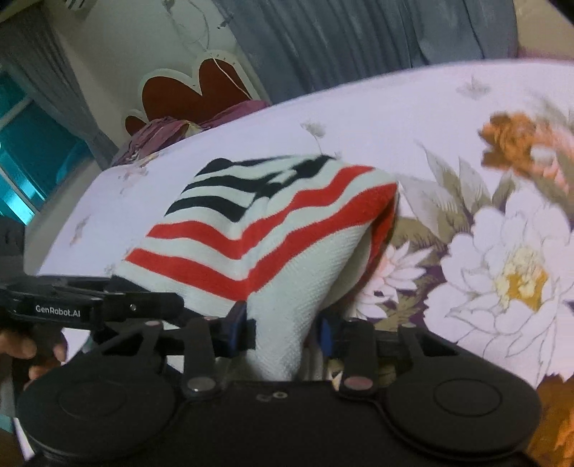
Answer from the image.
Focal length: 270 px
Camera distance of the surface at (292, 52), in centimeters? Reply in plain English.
About 117.9cm.
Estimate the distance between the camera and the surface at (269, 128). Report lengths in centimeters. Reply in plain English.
I'd say 39.2cm.
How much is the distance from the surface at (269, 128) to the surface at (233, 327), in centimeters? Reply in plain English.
I get 36.4cm.
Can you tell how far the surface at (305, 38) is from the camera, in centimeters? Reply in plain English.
The camera is 108.8cm from the surface at (305, 38).
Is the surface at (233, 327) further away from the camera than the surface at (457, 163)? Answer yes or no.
no
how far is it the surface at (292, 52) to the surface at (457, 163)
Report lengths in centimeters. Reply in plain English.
Just about 139.8cm.
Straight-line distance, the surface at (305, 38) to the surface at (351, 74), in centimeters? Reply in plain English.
31.8cm
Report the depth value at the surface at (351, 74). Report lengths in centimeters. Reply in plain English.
I'd estimate 118.1cm.
